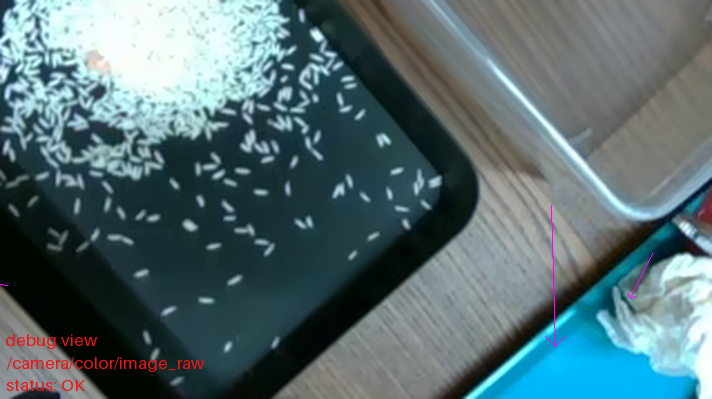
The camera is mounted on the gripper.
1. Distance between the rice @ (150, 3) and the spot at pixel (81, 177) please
The 3D distance between the rice @ (150, 3) and the spot at pixel (81, 177) comes to 8.8 cm.
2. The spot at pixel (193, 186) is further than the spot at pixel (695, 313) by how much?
Subtracting the depth of the spot at pixel (695, 313) from that of the spot at pixel (193, 186) gives 4.6 cm.
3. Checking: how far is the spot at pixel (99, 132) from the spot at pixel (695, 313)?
The distance separating the spot at pixel (99, 132) and the spot at pixel (695, 313) is roughly 28.5 cm.
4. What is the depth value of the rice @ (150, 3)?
The picture puts the rice @ (150, 3) at a depth of 35.0 cm.
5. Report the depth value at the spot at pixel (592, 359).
The picture puts the spot at pixel (592, 359) at a depth of 37.3 cm.
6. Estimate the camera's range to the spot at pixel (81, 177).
The spot at pixel (81, 177) sits 35.2 cm from the camera.
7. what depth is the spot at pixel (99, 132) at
The distance between the lens and the spot at pixel (99, 132) is 35.1 cm.
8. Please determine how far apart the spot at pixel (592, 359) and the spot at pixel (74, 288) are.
Measured in 3D, the distance from the spot at pixel (592, 359) to the spot at pixel (74, 288) is 25.9 cm.
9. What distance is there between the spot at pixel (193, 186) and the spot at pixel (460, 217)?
The estimated distance from the spot at pixel (460, 217) to the spot at pixel (193, 186) is 13.0 cm.
